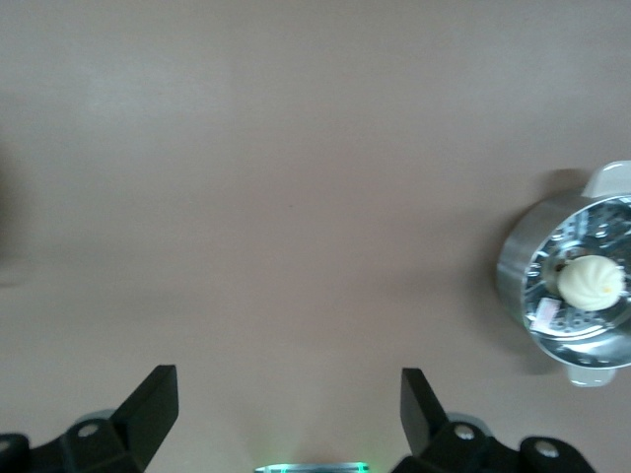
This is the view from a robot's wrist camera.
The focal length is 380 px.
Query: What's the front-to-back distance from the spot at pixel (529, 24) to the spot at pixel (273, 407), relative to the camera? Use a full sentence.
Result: With the spot at pixel (529, 24) set to zero depth, the spot at pixel (273, 407) sits at 14.3 cm.
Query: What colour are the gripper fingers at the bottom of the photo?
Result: Black
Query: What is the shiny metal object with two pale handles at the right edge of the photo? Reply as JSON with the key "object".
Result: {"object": "strainer or pot"}
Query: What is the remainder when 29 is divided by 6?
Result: 5
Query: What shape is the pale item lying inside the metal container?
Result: It is rounded, like a small swirled bun.
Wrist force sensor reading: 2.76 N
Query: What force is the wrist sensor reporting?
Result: 2.76 N
